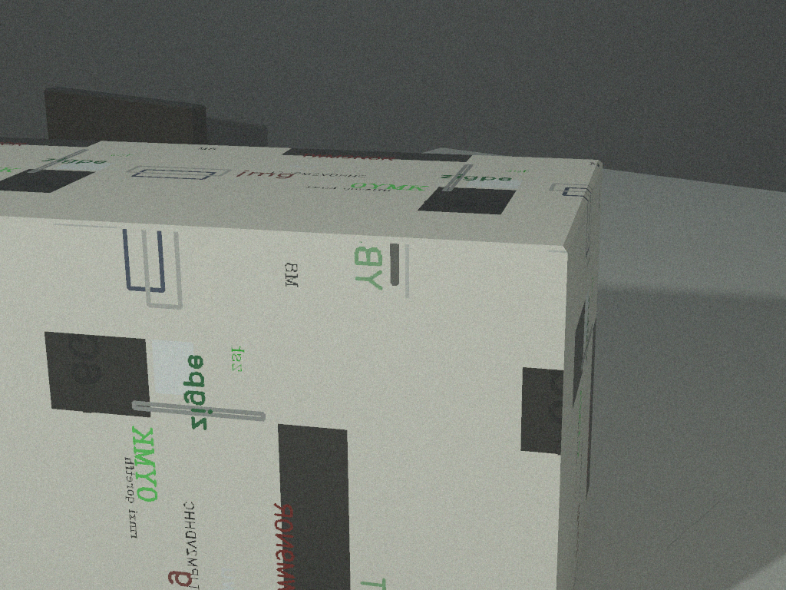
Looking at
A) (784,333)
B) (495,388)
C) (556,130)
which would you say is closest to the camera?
(495,388)

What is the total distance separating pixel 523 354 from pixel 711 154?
9.221ft

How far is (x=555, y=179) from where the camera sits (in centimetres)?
22.8

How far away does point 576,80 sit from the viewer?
2881mm

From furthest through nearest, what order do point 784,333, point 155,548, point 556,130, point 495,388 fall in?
point 556,130 → point 784,333 → point 155,548 → point 495,388

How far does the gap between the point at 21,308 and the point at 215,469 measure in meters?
0.04

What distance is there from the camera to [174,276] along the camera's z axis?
200 millimetres

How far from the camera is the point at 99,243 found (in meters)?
0.20

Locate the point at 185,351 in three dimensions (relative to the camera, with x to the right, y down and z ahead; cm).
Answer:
(-3.3, 0.9, 20.4)

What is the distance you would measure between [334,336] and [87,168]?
0.07 meters

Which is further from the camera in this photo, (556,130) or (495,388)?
(556,130)

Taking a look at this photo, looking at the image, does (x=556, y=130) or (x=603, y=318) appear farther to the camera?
(x=556, y=130)

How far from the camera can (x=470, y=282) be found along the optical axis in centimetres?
18.9

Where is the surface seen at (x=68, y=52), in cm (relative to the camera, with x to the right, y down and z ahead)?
(-76.6, -57.2, 301.2)

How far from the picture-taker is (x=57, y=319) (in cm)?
20.8

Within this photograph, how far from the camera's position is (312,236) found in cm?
19.3

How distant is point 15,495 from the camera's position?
0.722 ft

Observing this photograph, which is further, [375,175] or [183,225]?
[375,175]

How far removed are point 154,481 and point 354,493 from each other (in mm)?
34

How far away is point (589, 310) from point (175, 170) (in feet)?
0.27

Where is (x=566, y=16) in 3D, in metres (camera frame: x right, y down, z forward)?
(0.386, -0.620, 2.842)

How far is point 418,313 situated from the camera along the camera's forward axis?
19.3 cm
